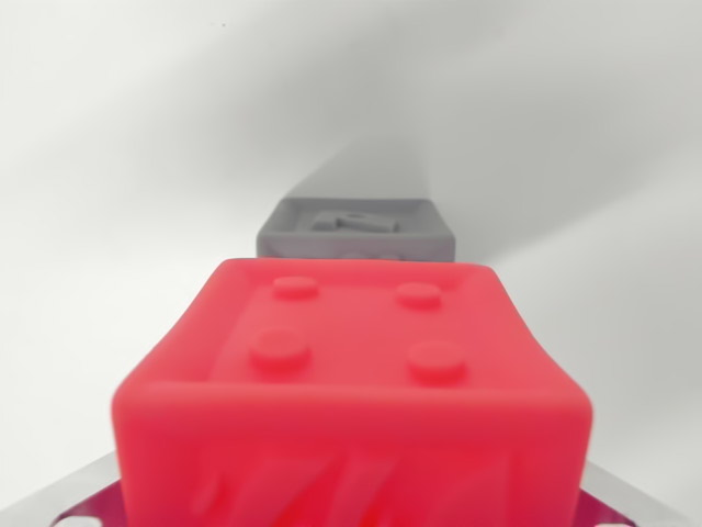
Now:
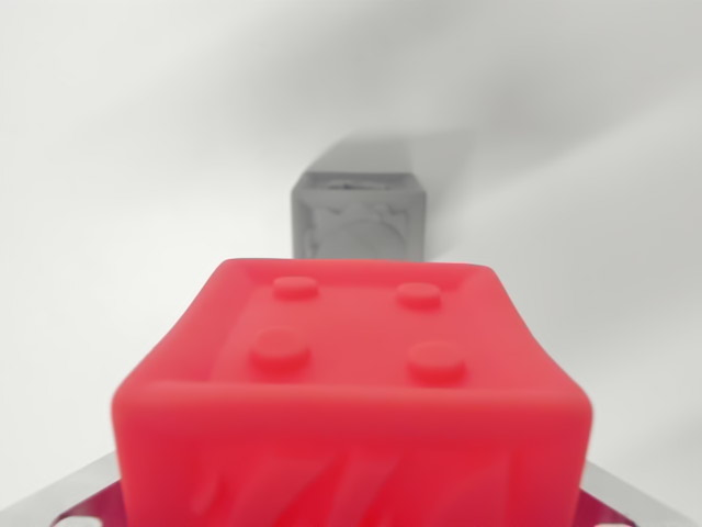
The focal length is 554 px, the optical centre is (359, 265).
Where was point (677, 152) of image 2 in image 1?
out of view
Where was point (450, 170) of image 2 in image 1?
[479, 196]
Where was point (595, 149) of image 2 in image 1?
[676, 169]
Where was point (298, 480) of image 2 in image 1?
moved
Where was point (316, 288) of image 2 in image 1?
moved
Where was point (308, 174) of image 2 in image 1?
[289, 200]
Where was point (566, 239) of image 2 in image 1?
[633, 287]
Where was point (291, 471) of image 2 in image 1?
moved
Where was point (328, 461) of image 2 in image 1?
moved
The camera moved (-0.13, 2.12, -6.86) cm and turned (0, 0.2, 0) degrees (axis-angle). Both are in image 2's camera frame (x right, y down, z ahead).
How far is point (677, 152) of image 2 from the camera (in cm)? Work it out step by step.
Match in image 1: out of view, so can't triangulate
Depth ≈ 26.4 cm
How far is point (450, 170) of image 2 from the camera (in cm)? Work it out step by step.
Match in image 1: (479, 196)
Lens distortion: small
With the camera's turn undone = (479, 196) rotated by (0, -0.2, 0) degrees = (477, 196)
Parallax in x = 477 − 450 = 27 px
Pixels from centre = 477 − 359 = 118 px
Depth = (focal length × move right − pixels from centre × move ahead) ÷ parallax = (554 × (-0.13) − 118 × (-6.86)) ÷ 27 = (-72.02 − (-809.48)) ÷ 27 = 737.46 ÷ 27 = 27.3 cm
